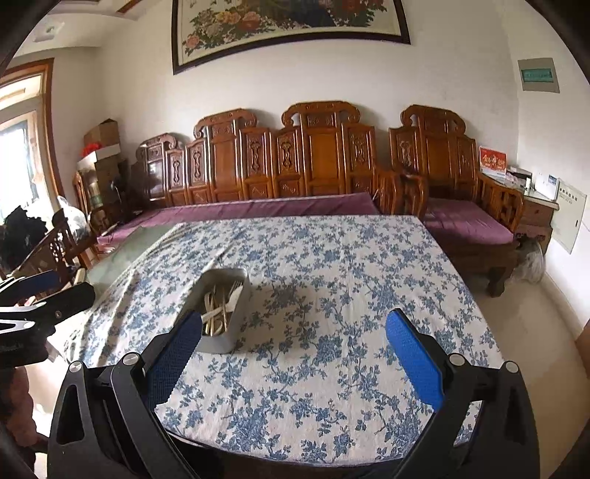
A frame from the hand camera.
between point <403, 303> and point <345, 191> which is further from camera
point <345, 191>

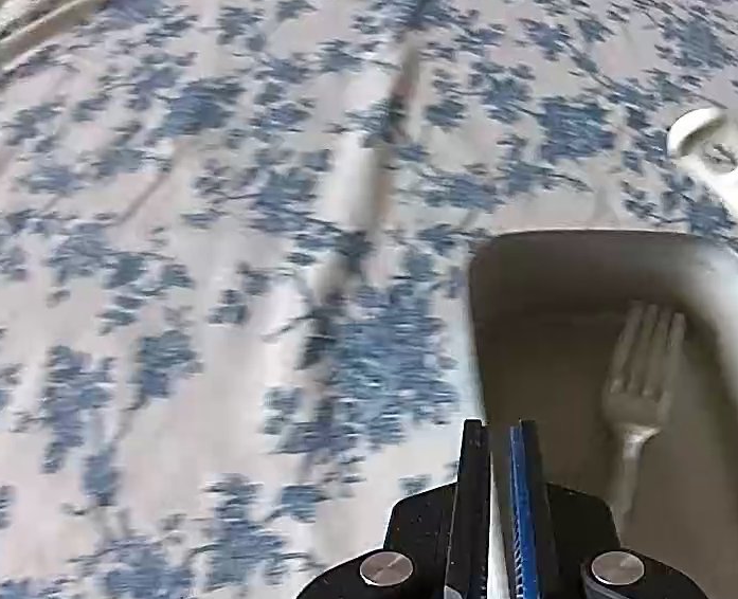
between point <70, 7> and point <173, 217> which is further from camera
point <70, 7>

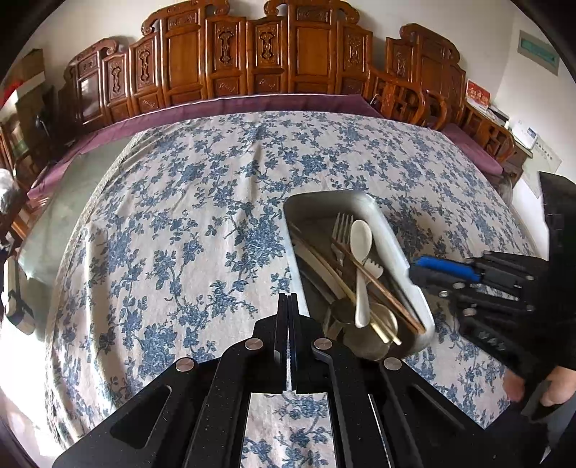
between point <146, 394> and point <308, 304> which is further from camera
point <308, 304>

